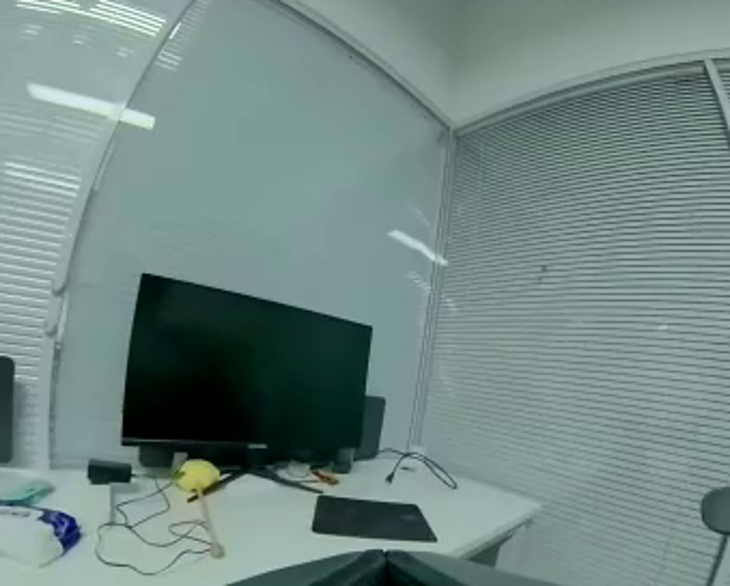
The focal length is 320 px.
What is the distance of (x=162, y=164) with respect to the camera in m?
0.828

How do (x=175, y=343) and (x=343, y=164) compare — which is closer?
(x=175, y=343)

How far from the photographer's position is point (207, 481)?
1.925ft

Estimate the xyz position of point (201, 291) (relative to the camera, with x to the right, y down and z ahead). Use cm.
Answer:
(-35.9, -1.5, 69.6)

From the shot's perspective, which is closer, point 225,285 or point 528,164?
point 225,285

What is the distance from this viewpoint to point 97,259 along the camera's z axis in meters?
0.699

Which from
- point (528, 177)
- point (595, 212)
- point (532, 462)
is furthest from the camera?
point (528, 177)

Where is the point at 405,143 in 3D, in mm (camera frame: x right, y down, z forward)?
(169, -665, 1445)

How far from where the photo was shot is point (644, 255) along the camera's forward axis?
838 mm

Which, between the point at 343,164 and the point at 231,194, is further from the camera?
the point at 343,164

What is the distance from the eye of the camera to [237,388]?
69.3 centimetres

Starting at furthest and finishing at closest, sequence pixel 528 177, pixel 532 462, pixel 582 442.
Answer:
pixel 528 177 > pixel 532 462 > pixel 582 442

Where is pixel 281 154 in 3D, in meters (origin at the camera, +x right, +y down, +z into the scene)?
(-0.266, -0.452, 1.056)

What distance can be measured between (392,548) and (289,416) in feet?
1.328

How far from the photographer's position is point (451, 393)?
3.991 feet

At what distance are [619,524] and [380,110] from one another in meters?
1.718

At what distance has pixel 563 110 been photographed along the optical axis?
122.3cm

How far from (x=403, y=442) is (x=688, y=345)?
1.071 meters

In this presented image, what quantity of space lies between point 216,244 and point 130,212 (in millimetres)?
239

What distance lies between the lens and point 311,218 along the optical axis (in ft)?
3.605

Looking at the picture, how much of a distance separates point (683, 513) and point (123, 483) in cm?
140.1

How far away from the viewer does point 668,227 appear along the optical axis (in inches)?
31.61

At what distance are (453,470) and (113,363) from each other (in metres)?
1.171
